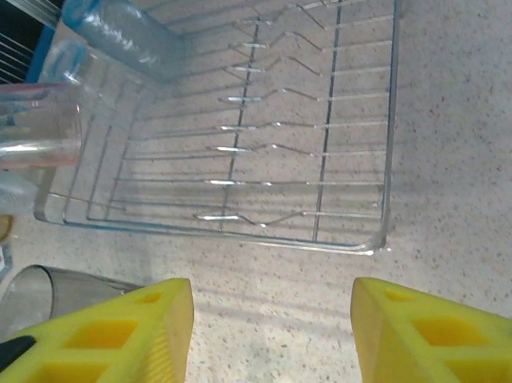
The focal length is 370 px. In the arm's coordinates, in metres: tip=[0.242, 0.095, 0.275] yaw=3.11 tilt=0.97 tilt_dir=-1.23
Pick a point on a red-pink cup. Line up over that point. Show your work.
Red-pink cup: at (17, 127)
Where the gripper would land: (420, 314)
Error right in the image ≈ -0.286 m
Error up in the image ≈ 0.153 m
Image right, in the arm's axes = (cos(yaw), sin(yaw)) = (cos(3.11), sin(3.11)) = (-1.000, 0.032)
Image up, in the arm's axes = (-sin(yaw), cos(yaw)) = (-0.032, -1.000)
Move = error right · image right + error up · image up = -0.286 · (-1.000, 0.032) + 0.153 · (-0.032, -1.000) = (0.281, -0.162) m
Goal = tip + move = (0.242, 0.095) + (0.281, -0.162) = (0.523, -0.067) m
Distance to move = √(0.281² + (-0.162)²) = 0.324 m
Lined up to begin with (within 0.02 m)? 0.324 ≥ 0.02, so no
